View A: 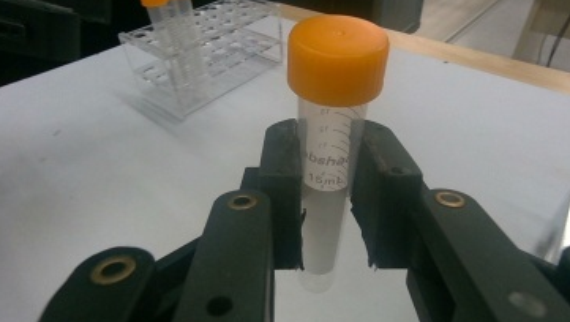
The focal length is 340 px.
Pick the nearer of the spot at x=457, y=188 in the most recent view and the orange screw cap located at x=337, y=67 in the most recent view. The orange screw cap located at x=337, y=67 in the most recent view is the nearer one.
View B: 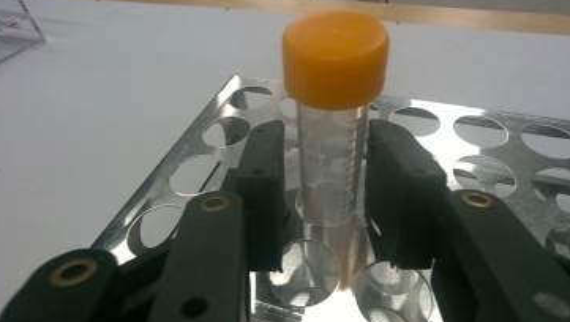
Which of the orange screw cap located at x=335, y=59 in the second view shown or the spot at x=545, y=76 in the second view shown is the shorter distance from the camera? The orange screw cap located at x=335, y=59 in the second view shown is closest.
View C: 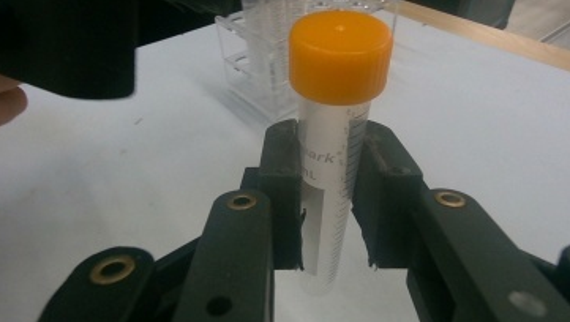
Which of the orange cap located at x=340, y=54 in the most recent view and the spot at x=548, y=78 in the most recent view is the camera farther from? That's the spot at x=548, y=78 in the most recent view.
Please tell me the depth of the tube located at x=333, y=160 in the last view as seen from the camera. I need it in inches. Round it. I'd say 3 in.
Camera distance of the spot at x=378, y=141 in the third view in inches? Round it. Depth: 3 in.
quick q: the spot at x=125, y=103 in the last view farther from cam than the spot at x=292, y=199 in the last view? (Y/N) Y.
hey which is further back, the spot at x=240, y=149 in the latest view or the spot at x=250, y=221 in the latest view That would be the spot at x=240, y=149 in the latest view.
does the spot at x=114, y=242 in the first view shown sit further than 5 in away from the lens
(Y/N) Y.
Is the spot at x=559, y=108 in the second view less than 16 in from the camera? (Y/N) Y.
